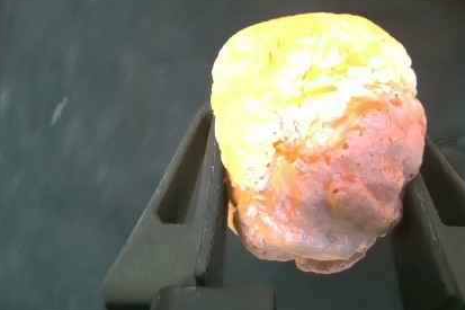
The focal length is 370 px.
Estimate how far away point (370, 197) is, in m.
0.075
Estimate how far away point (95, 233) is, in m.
0.225
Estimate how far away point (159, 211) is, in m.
0.080
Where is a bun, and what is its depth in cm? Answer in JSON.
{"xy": [318, 123], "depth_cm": 7.5}
